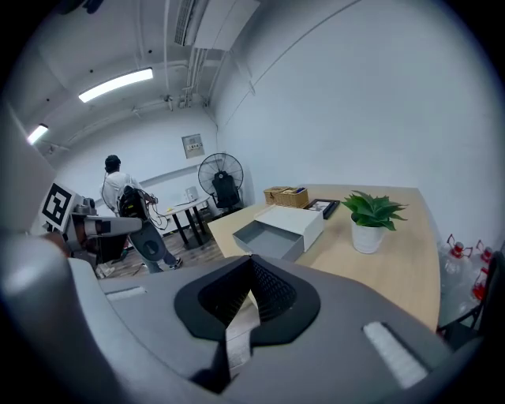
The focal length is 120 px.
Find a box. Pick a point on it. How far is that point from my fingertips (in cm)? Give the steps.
Where the fingertips would meet: pixel (245, 254), depth ≈ 10.7 cm
Box: pixel (267, 230), depth ≈ 49.9 cm
Forward = object depth − fingertip depth = 49.9 − 10.7 = 39.2 cm
Right of the fingertips ≈ 6.8 cm
Down from the fingertips ≈ 8.6 cm
Total distance = √(forward² + right² + down²) = √(39.2² + 6.8² + 8.6²) = 40.7 cm
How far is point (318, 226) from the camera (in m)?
0.38
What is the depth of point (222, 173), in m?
2.20
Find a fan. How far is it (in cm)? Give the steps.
Pixel: (219, 173)
Edges: (208, 193), (241, 167)
Size in the image = √((241 − 208)² + (193 − 167)²) = 42 px
Actual size ≈ 76.6 cm
Distance = focal length × actual size / size in the image = 120 × 76.6 / 42 = 218.9 cm
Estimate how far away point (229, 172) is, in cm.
221.3
